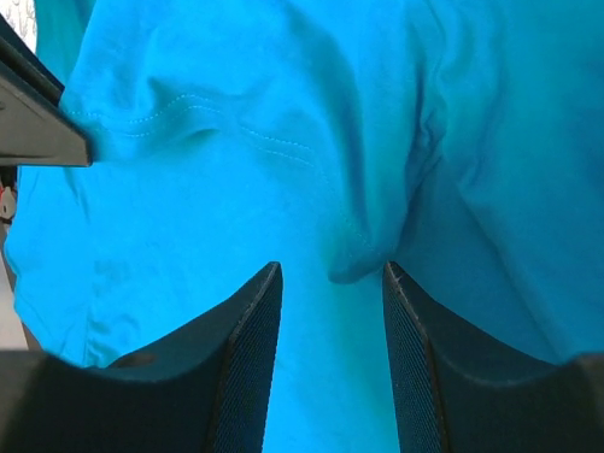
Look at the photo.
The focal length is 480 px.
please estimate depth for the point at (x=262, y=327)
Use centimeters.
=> 10.9cm
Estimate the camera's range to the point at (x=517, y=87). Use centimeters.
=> 11.8cm
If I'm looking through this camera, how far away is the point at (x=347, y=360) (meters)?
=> 0.180m
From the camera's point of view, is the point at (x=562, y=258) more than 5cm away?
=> yes
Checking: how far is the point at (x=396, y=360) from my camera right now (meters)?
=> 0.113m
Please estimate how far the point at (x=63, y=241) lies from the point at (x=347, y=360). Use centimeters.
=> 24.7cm
